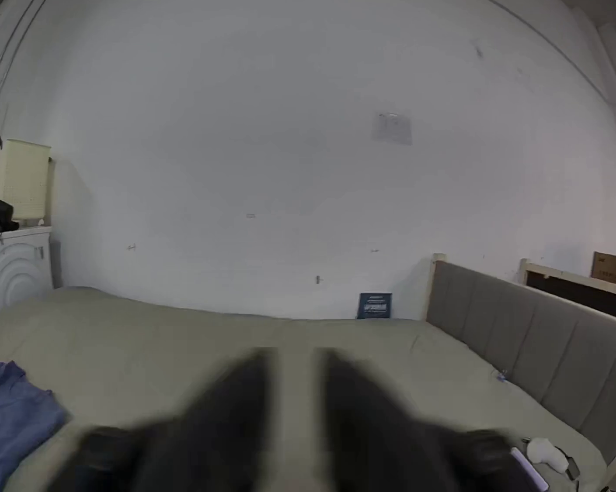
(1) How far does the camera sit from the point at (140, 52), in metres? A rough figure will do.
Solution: About 0.94 m from the camera.
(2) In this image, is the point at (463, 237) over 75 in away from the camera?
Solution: no
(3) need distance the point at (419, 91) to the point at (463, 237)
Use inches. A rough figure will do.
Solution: approx 34 in
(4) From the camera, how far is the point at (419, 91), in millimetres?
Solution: The depth is 1119 mm.
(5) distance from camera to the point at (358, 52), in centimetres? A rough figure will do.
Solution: I'd estimate 107 cm.
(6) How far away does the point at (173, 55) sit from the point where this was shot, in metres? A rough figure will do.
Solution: Approximately 0.97 m.
